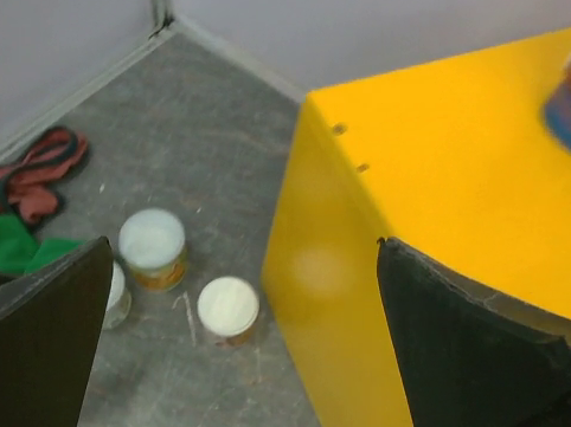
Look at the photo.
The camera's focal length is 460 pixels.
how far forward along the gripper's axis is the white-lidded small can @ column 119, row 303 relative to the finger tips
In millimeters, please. 155
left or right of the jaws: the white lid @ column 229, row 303 left
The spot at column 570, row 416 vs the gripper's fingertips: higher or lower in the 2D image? lower
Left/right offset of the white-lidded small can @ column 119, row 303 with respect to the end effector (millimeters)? left 143
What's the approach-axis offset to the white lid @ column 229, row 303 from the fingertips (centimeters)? 15
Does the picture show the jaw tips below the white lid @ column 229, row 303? no
